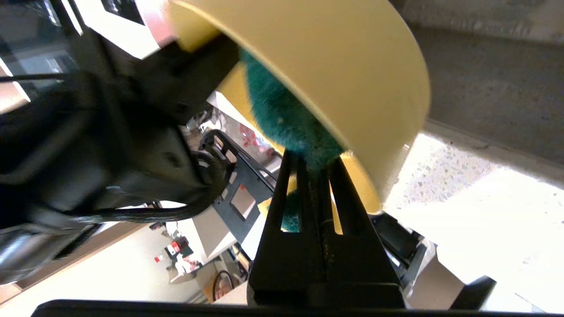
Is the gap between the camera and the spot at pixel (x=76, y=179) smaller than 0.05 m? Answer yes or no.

no

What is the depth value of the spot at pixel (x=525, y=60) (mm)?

266 mm

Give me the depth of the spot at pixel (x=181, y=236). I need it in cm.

173.5 cm

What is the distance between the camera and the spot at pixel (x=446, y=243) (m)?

0.233 m

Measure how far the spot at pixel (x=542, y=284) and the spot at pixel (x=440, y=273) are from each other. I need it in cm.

105.9 cm

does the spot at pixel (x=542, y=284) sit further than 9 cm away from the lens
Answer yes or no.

yes

